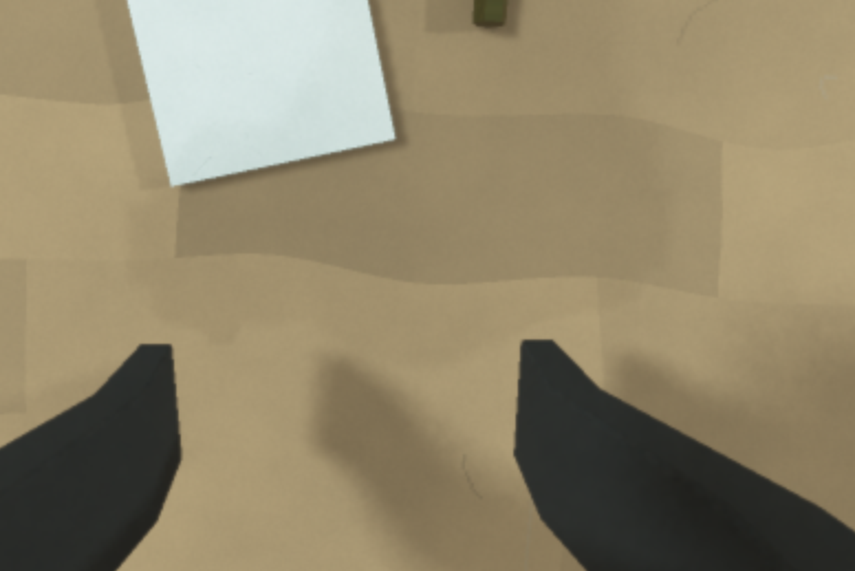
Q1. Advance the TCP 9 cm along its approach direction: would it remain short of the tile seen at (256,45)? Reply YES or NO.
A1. NO

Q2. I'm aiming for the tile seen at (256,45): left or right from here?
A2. Left

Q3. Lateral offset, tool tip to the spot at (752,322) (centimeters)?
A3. Right 9.3 cm

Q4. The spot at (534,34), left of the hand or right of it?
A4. Right

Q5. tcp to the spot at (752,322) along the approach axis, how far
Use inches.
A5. Approximately 1.5 in

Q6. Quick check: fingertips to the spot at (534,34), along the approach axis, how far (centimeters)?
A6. Approximately 4.8 cm

